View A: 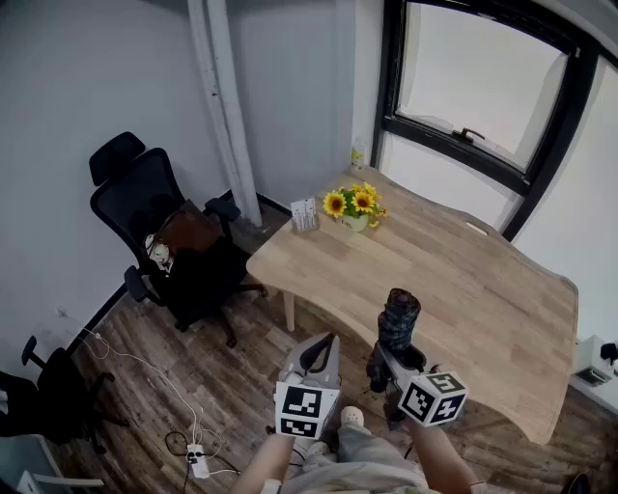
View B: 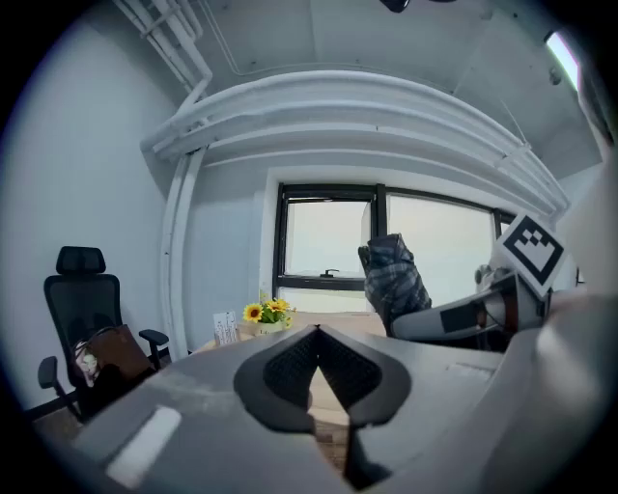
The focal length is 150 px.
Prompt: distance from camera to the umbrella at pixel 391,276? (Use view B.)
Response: Approximately 14.8 cm.

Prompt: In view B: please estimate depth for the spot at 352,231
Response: Approximately 126.4 cm.

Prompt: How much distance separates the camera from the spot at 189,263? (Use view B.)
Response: Approximately 109.2 cm.

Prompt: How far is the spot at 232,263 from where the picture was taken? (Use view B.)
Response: Approximately 102.2 cm.

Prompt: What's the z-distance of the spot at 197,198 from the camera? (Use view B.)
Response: Approximately 113.0 cm.

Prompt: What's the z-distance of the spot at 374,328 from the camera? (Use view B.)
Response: Approximately 67.7 cm.

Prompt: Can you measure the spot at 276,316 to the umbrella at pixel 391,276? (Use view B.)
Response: Approximately 57.3 cm.

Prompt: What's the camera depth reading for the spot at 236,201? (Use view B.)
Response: Approximately 105.8 cm.

